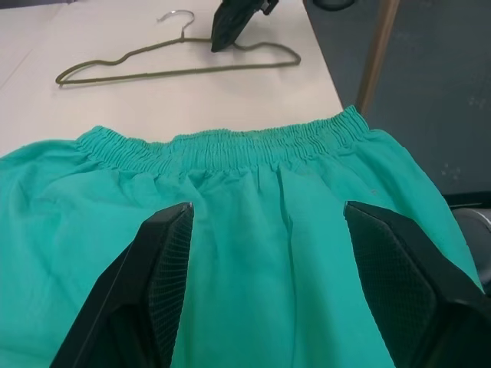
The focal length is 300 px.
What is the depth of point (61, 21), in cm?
47.4
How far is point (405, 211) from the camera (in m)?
0.194
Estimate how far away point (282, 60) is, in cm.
33.0
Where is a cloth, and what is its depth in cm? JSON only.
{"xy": [273, 299], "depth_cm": 15.7}
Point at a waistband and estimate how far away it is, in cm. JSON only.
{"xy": [219, 149], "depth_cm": 23.1}
